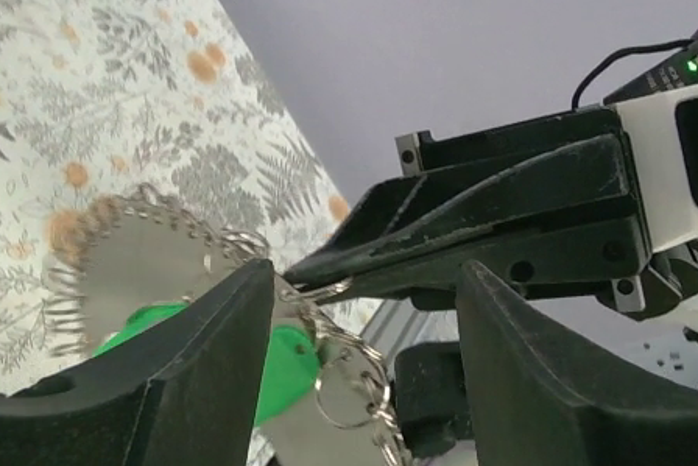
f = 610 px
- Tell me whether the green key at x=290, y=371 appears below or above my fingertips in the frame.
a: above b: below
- b
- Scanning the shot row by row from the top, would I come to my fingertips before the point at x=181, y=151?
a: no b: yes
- a
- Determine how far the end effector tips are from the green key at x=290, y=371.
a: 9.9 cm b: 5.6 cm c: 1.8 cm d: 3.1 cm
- b
